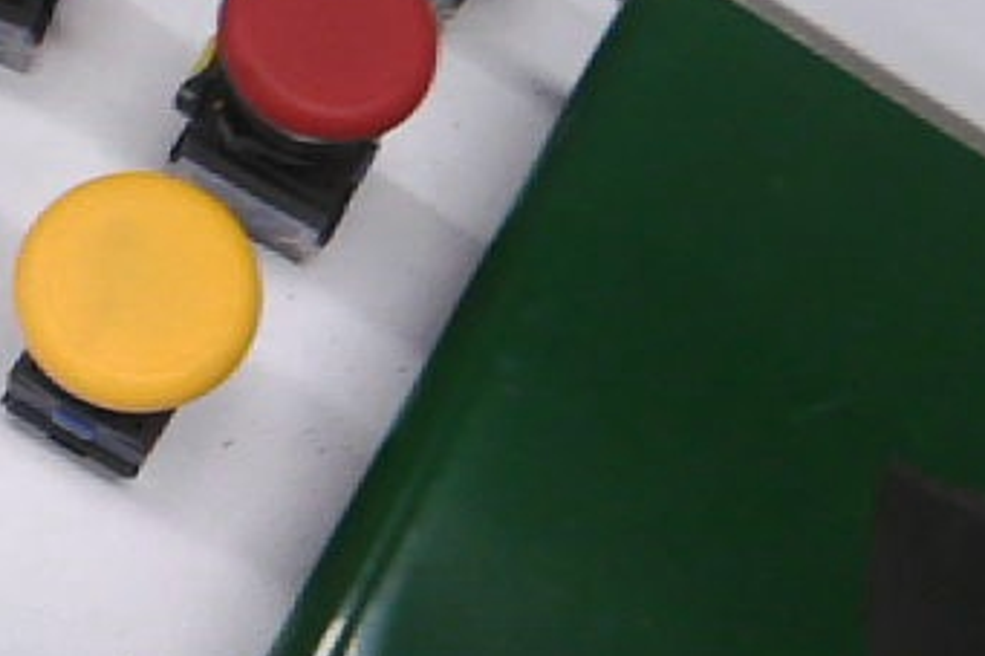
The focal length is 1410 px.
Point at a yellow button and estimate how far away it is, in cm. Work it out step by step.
Pixel: (140, 290)
Endpoints: (115, 174), (162, 409)
Size in the image = sqrt((162 - 115)^2 + (409 - 174)^2) = 240 px
Real size: about 3.8 cm
Depth = focal length * real size / size in the image = 1410 * 3.8 / 240 = 22.3 cm
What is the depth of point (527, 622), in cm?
22.2
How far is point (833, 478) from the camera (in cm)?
24.2
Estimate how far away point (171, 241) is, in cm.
22.0
